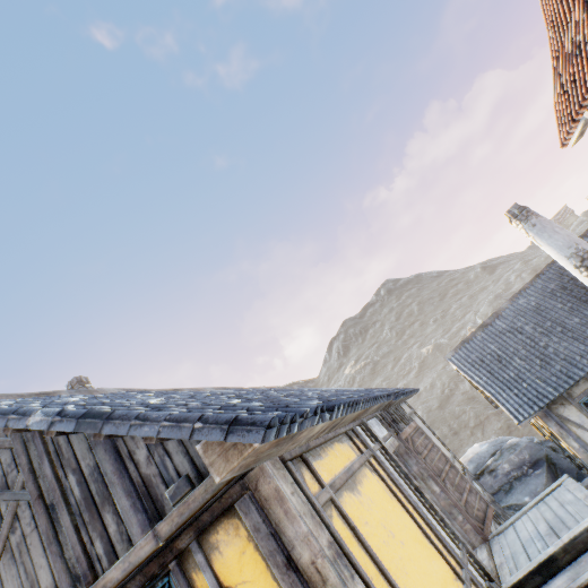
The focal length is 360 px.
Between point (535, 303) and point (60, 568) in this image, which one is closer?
point (60, 568)

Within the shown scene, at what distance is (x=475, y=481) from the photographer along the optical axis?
1134 centimetres

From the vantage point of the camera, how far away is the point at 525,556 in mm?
5071

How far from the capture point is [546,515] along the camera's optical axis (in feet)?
18.3

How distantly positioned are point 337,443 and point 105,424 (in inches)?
117

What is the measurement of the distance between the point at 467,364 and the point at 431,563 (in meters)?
11.1

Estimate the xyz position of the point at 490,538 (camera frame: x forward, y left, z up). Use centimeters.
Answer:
(624, -344, -428)

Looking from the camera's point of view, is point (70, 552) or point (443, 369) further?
point (443, 369)

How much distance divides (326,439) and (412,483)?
2.43 m

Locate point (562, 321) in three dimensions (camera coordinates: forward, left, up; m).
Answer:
(12.30, -9.28, -0.95)

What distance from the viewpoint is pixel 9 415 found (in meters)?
2.79

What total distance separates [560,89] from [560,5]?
128cm

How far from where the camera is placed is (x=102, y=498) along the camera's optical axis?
311 cm

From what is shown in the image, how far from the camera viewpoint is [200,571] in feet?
9.55

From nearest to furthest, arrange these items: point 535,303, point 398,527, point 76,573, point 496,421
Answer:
point 76,573, point 398,527, point 535,303, point 496,421

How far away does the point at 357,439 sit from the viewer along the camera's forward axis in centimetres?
535

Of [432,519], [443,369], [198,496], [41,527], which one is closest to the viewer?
[198,496]

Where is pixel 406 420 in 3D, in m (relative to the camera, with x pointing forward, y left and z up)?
(9.98, -3.14, -3.50)

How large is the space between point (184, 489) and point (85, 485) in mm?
1098

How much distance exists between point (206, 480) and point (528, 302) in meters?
14.6

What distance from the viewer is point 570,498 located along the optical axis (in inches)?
216

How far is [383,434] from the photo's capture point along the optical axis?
22.3 ft

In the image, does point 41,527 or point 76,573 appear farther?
point 41,527
